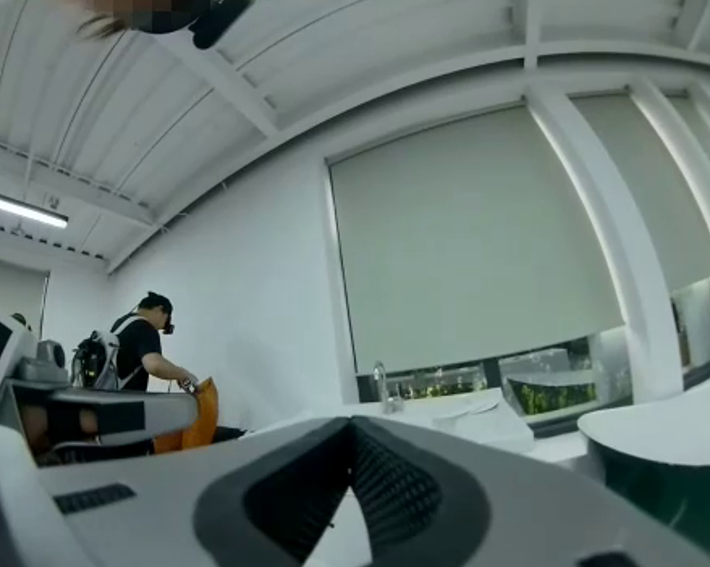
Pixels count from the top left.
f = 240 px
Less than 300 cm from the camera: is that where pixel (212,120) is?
Yep.
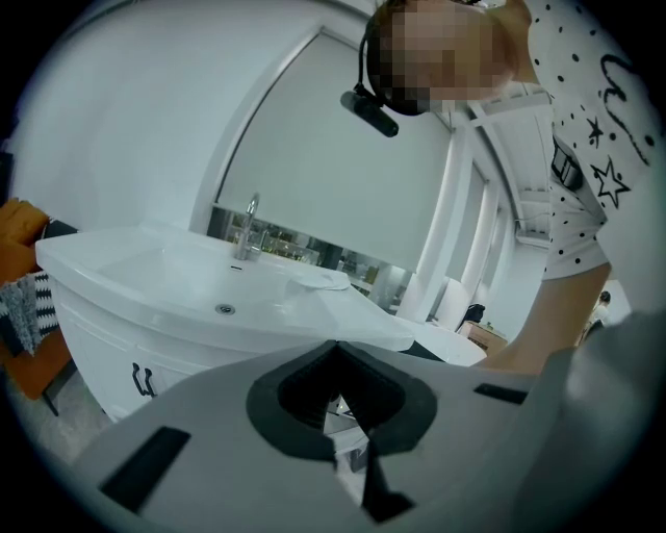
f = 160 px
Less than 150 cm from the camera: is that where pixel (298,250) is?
Yep.
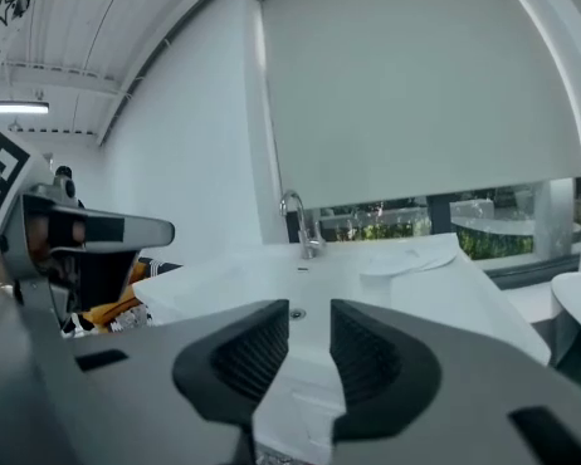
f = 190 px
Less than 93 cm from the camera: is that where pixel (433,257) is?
Yep.
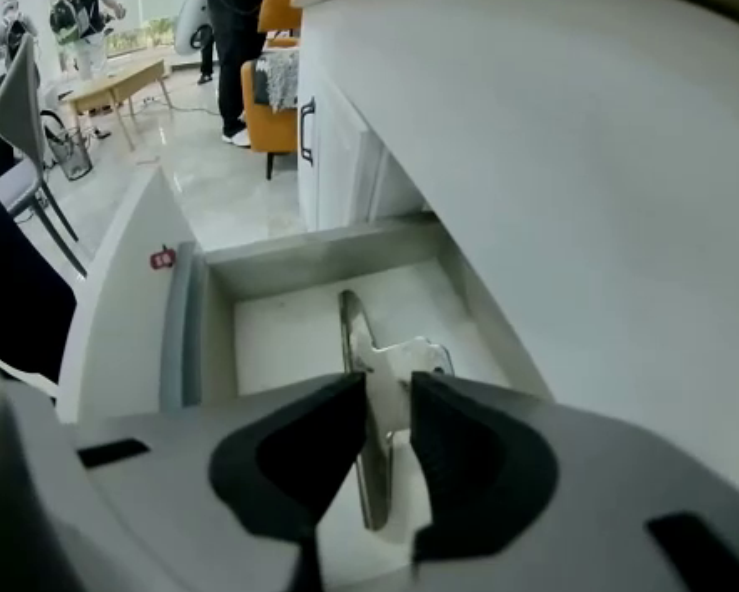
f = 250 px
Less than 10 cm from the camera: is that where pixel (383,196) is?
Nope.
